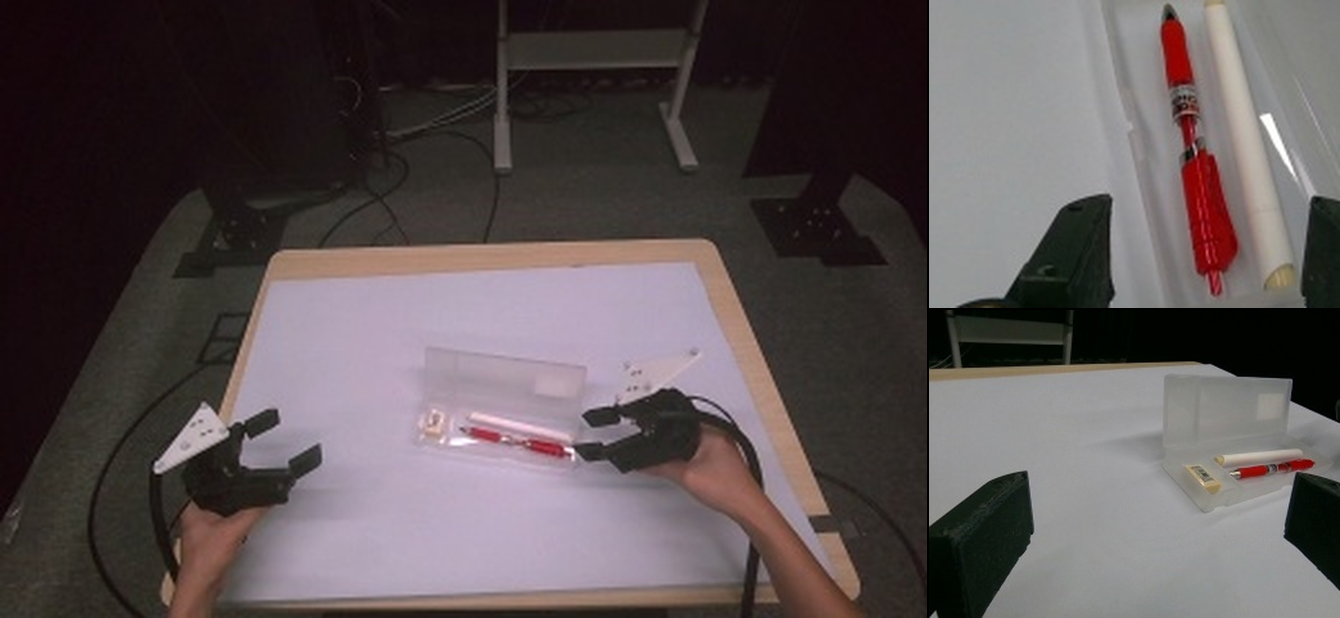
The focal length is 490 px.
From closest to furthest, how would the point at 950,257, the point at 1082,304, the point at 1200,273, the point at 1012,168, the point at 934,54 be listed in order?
the point at 1082,304 < the point at 1200,273 < the point at 950,257 < the point at 1012,168 < the point at 934,54

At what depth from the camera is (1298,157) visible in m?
0.197

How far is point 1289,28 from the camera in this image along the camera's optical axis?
24.0cm

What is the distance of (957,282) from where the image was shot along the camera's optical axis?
0.182m

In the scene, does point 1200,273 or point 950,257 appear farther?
point 950,257

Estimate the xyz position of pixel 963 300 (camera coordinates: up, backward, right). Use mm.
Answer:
(-54, -178, -63)

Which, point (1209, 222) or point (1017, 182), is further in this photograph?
point (1017, 182)

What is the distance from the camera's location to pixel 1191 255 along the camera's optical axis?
0.178m

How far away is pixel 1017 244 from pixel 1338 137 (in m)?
0.139

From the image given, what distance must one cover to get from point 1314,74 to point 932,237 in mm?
179

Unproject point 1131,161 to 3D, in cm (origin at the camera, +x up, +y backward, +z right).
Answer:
(-0.4, -20.5, -0.1)

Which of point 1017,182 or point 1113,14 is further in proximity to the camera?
point 1113,14

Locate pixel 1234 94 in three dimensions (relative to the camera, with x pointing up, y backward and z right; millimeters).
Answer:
(24, -204, 42)

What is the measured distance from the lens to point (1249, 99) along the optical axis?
0.203 metres

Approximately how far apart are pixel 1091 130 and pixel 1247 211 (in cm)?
7.9

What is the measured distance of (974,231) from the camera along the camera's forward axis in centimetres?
19.4

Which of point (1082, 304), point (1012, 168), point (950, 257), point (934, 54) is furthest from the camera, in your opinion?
point (934, 54)

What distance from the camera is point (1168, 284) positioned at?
172mm

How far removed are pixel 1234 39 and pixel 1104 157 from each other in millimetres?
80

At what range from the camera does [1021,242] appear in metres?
0.189

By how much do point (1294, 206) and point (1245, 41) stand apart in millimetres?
92

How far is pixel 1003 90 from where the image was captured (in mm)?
235

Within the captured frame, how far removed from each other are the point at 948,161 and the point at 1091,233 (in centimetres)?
15.1
